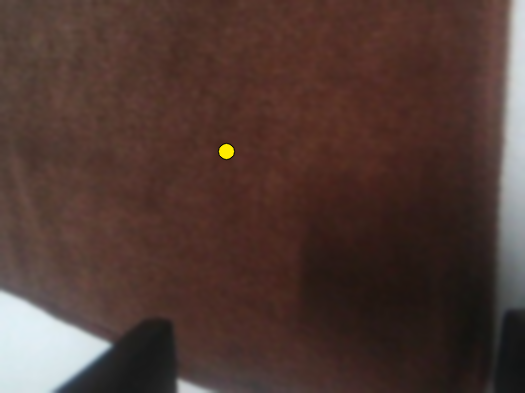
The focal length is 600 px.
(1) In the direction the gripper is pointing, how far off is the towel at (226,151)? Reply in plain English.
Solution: 35 mm in the pointing direction.
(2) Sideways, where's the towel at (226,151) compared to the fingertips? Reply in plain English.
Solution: Should be 24 mm left.
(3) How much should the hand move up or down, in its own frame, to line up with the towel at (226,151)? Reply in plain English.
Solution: Go 33 mm up.
